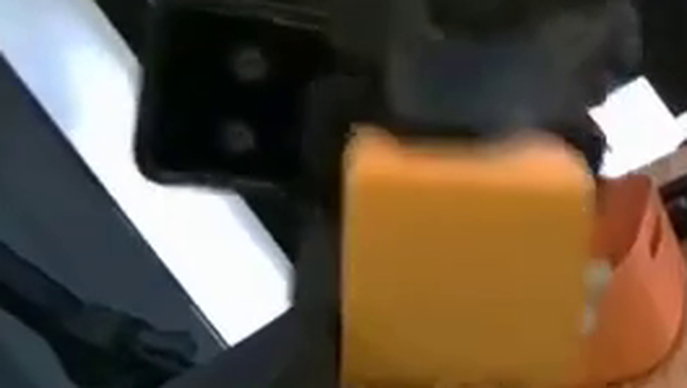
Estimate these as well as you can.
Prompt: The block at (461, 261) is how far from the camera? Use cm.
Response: 11.0

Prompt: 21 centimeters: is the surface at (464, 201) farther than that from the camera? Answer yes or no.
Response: No

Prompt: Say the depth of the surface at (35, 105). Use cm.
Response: 262.9

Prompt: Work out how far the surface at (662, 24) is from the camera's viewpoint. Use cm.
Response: 53.5

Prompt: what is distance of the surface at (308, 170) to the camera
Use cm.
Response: 21.0

